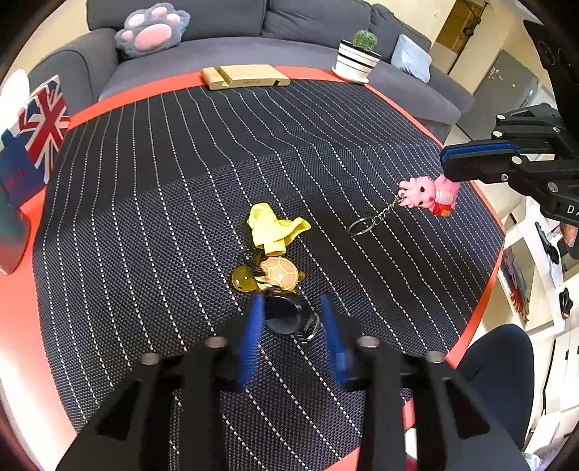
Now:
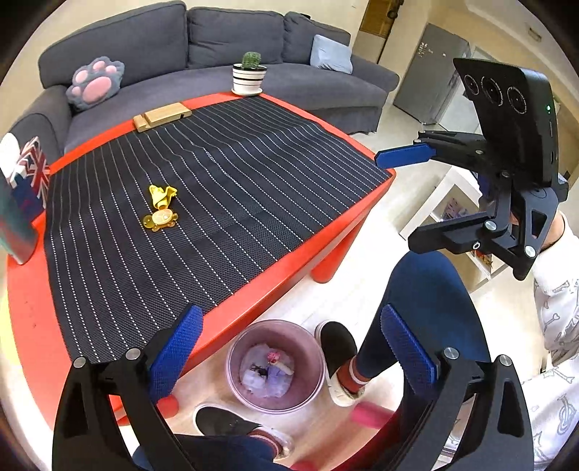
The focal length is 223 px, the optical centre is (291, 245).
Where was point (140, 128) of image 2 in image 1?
[214, 85]
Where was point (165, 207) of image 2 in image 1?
[281, 254]
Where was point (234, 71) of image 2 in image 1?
[342, 48]
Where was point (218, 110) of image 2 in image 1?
[323, 89]
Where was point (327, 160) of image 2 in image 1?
[461, 205]
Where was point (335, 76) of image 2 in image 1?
[416, 83]
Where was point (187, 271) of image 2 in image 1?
[326, 394]
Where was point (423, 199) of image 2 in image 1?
hidden
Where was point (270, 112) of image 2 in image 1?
[387, 112]
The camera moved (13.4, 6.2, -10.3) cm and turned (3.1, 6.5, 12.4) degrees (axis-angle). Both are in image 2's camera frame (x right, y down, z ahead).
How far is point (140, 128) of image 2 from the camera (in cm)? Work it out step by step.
Match in image 1: (214, 85)
Lens distortion: too large to triangulate
Depth by eye ≈ 33.4 cm
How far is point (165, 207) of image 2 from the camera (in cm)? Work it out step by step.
Match in image 1: (281, 254)
Lens distortion: too large to triangulate
Depth by eye ≈ 23.8 cm
